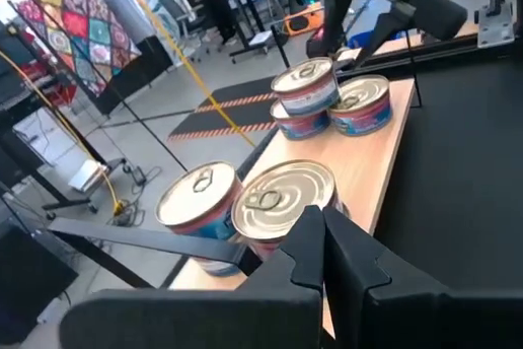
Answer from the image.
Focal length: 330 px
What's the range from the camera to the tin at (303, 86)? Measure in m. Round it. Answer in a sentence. The tin at (303, 86) lies at roughly 0.42 m from the camera.
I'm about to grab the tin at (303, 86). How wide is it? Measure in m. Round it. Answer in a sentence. The breadth of the tin at (303, 86) is about 0.08 m.
